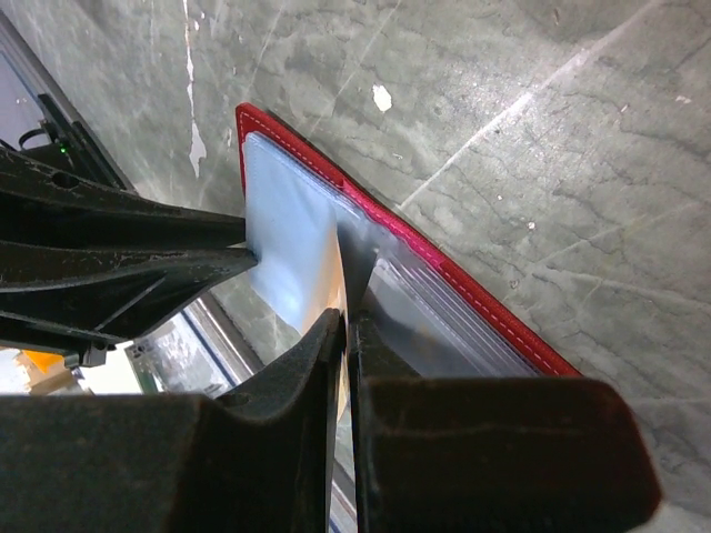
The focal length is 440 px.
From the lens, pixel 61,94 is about 18 inches away.
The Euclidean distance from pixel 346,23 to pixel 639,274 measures 4 inches.
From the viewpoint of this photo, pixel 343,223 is 6 inches away.
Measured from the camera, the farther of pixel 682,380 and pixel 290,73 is pixel 290,73.
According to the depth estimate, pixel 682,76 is 3 inches from the camera.
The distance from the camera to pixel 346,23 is 5 inches.
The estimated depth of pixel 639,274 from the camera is 4 inches.
